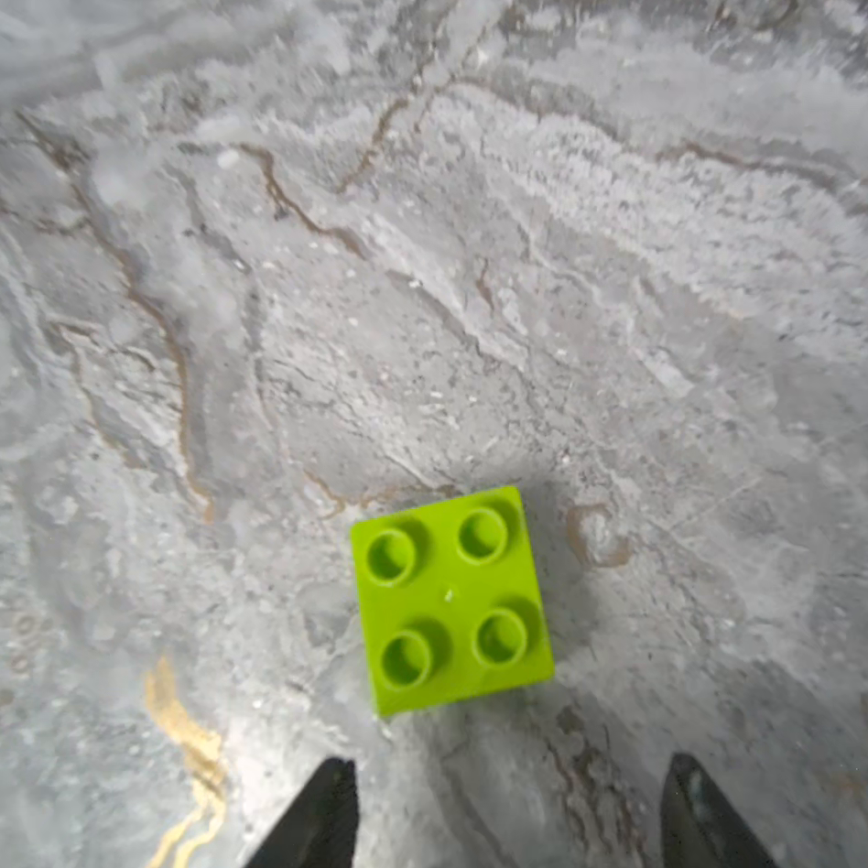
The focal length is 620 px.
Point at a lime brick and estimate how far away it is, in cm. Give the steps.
Location: (450, 602)
Endpoints: (361, 618), (538, 583)
Apparent span = sqrt((538 - 361)^2 + (618 - 583)^2) = 180 px
Physical span ≈ 3.0 cm
Distance = focal length * physical span / apparent span = 620 * 3.0 / 180 = 10.3 cm
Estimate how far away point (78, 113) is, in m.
0.154
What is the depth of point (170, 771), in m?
0.120
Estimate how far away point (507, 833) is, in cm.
11.3
